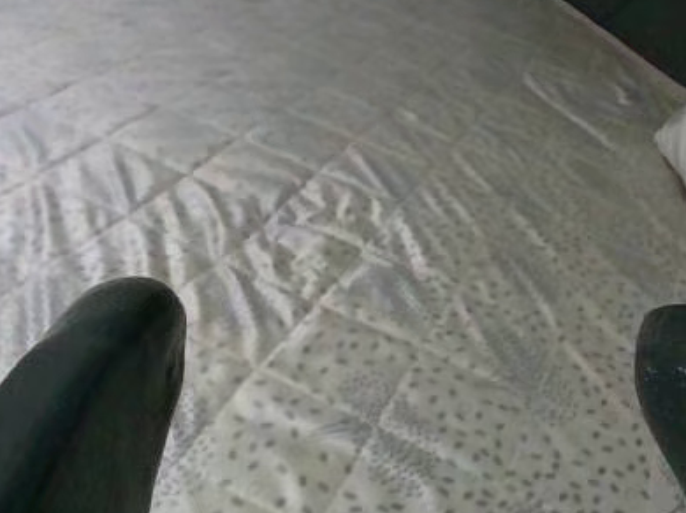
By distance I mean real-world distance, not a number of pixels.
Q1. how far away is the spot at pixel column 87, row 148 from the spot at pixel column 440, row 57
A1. Approximately 0.583 m.

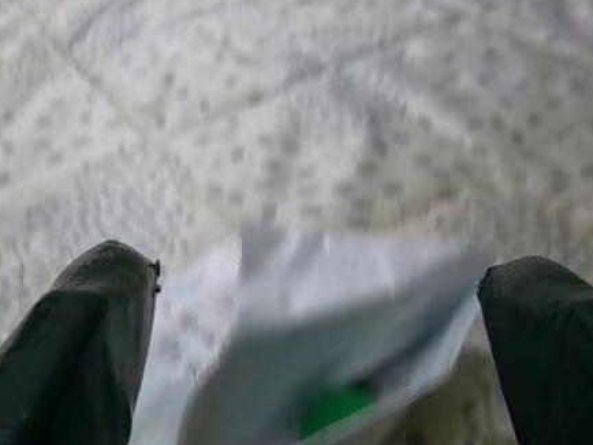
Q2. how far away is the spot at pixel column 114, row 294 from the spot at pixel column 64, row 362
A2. Approximately 0.016 m.

